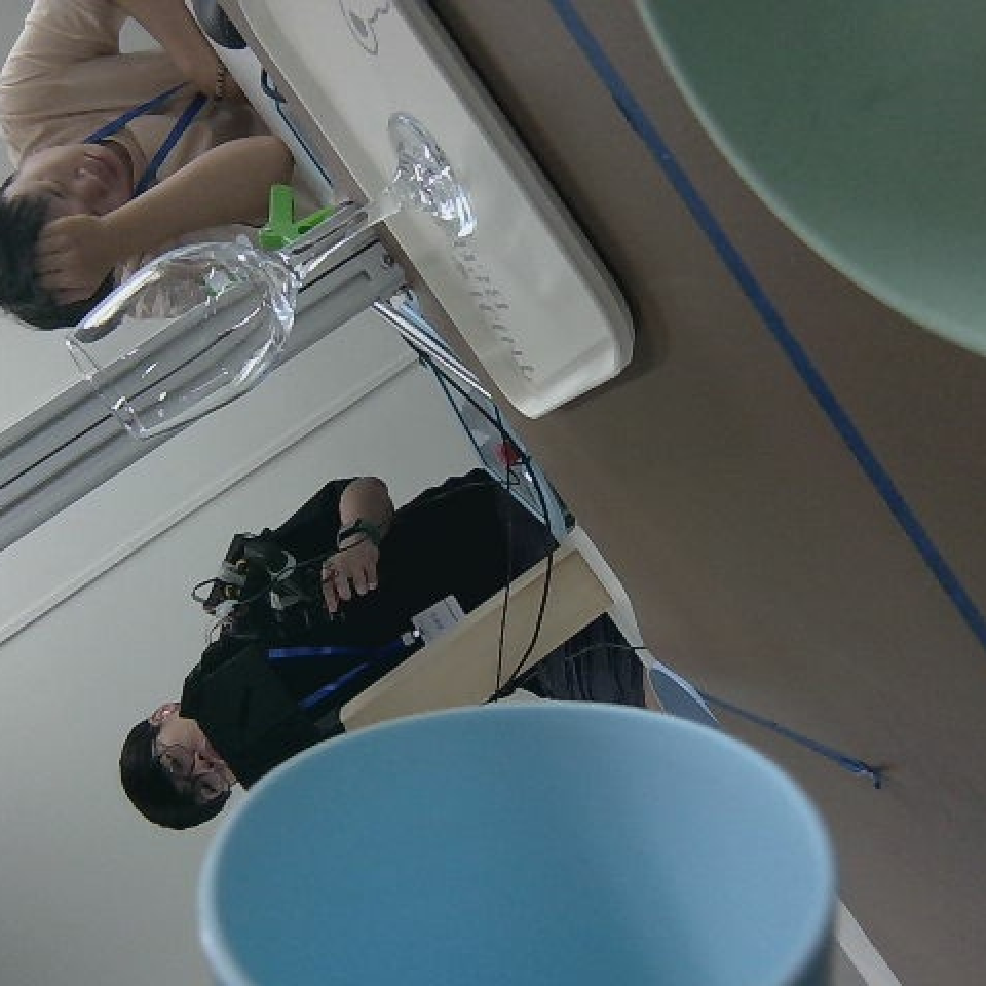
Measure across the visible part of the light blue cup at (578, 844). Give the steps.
Physical span ≈ 10.2 cm
Edges: (214, 844), (828, 844)
Span in pixels = 828 − 214 = 614 px
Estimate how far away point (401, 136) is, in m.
0.483
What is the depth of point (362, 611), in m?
1.514
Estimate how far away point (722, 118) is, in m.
0.153
